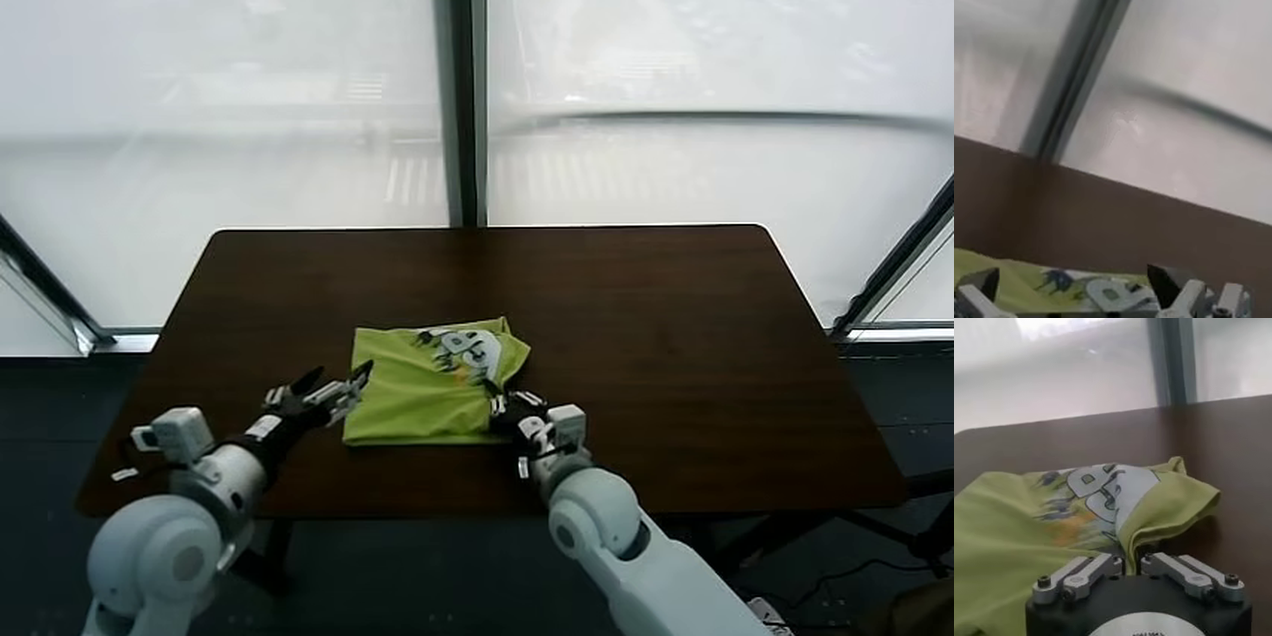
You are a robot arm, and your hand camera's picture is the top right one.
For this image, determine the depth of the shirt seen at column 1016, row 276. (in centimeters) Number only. 40.9
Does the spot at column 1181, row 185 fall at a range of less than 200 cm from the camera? yes
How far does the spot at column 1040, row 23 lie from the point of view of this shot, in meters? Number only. 0.744
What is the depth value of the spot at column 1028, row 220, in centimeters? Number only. 50.8
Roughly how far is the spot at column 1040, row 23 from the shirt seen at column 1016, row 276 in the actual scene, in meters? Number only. 0.500
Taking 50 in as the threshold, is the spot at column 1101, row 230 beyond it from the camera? no
